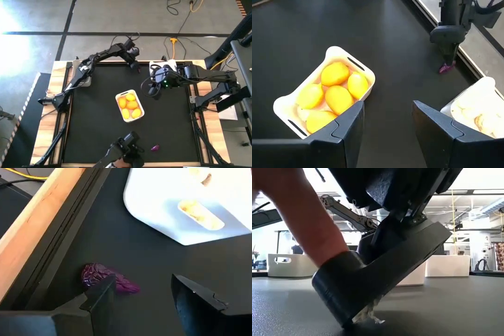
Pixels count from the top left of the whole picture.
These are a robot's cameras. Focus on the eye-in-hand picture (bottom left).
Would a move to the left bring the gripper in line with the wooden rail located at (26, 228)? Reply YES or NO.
YES
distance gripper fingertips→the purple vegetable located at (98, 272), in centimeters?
4.4 cm
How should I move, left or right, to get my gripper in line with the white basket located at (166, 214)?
right
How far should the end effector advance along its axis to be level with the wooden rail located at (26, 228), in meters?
0.010 m
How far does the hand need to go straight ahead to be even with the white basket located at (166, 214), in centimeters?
7.5 cm
